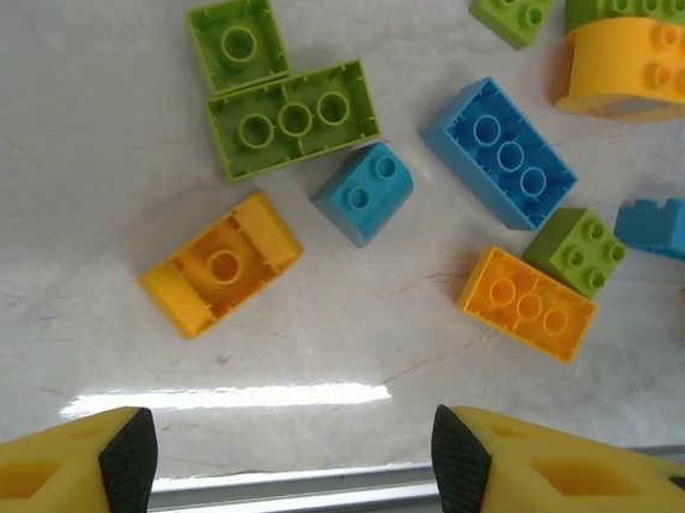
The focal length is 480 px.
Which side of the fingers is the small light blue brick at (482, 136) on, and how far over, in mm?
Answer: Should be 84 millimeters right.
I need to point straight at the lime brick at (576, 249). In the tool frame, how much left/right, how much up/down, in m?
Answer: Move 0.130 meters right and 0.021 meters down.
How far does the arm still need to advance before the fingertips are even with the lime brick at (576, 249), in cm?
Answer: 12.5 centimeters along the approach axis.
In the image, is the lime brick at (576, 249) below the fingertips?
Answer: No.
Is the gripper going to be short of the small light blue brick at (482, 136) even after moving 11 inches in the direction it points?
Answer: No.
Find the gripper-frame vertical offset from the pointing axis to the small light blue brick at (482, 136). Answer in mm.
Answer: Shift 27 millimeters up.
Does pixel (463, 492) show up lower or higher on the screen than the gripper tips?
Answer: Pixel (463, 492) is lower in the picture.
